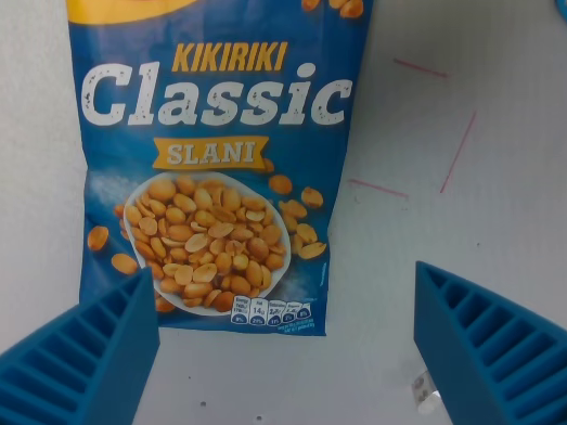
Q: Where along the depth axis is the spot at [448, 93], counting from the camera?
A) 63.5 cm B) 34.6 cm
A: B
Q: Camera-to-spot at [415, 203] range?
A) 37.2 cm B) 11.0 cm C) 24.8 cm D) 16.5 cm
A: A
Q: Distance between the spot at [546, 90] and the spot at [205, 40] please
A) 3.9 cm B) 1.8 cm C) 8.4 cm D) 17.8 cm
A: D
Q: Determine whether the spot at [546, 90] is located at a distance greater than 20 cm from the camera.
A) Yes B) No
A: A
